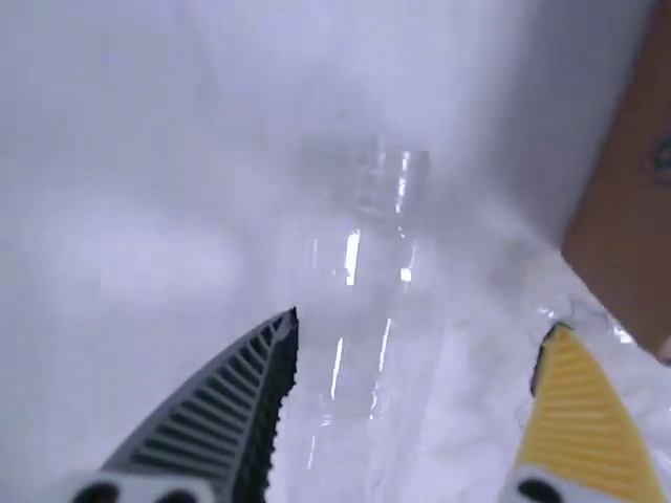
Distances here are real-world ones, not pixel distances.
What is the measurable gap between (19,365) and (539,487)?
0.17 meters

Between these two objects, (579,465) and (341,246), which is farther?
(341,246)

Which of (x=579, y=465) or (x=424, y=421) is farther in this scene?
(x=424, y=421)

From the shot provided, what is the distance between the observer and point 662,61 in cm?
11.1

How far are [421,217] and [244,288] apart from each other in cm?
6.1

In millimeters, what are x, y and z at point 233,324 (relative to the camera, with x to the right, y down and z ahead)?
(-32, 26, 161)

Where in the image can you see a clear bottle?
(383, 232)

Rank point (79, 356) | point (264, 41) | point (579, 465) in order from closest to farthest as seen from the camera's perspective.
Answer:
point (579, 465), point (264, 41), point (79, 356)

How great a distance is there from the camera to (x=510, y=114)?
0.418 feet

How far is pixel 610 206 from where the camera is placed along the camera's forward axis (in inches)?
4.87

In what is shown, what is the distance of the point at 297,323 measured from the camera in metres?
0.13

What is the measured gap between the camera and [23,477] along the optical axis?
0.663ft

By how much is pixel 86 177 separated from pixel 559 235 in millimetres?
141

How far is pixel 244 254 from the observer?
0.487 feet

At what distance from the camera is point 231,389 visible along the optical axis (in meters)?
0.10

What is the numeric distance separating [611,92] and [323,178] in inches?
3.11

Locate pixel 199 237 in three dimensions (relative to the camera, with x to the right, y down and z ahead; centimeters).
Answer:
(-3.9, -0.3, 14.6)

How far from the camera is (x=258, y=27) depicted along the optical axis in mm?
117
